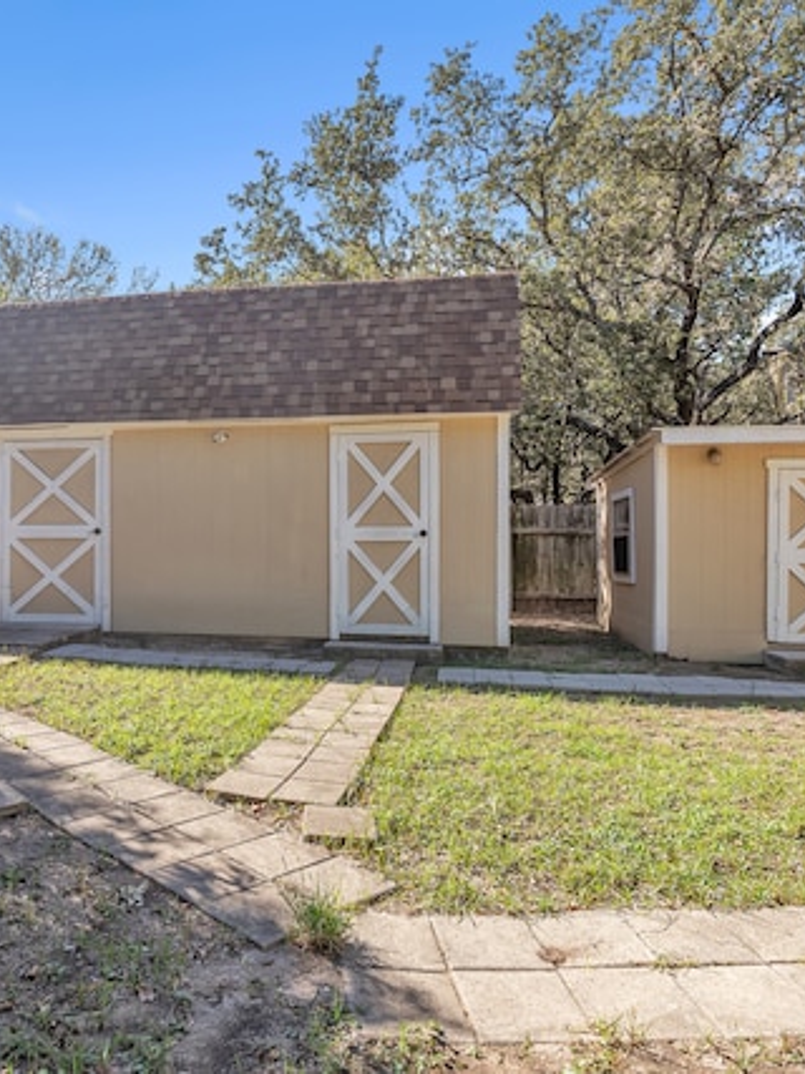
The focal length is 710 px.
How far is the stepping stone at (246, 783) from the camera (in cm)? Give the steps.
Edges: (208, 782), (275, 789)
Real span ≈ 33.1 cm
Span in the image = √((275 − 208)² + (789 − 782)²) = 67 px
Distance from the camera = focal length × real span ÷ span in the image = 710 × 33.1 ÷ 67 = 350.8 cm
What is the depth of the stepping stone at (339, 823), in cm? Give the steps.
Edges: (300, 823), (376, 825)
Real span ≈ 32.8 cm
Span in the image = √((376 − 300)² + (825 − 823)²) = 76 px
Distance from the camera = focal length × real span ÷ span in the image = 710 × 32.8 ÷ 76 = 306.4 cm
